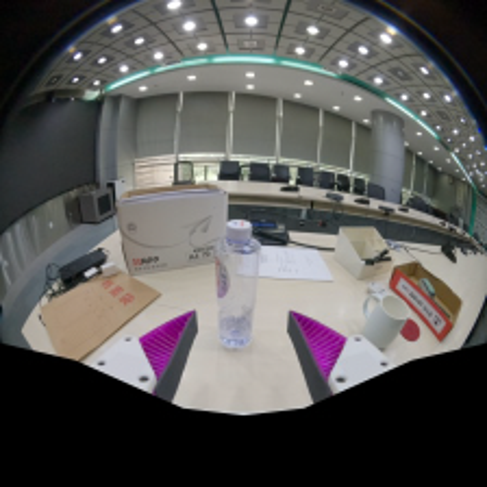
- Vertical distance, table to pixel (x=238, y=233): 22.7 cm
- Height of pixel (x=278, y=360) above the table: 0.0 cm
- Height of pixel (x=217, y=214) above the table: 15.9 cm
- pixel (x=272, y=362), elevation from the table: 0.0 cm
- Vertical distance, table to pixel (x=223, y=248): 20.4 cm
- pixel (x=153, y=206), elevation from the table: 19.9 cm
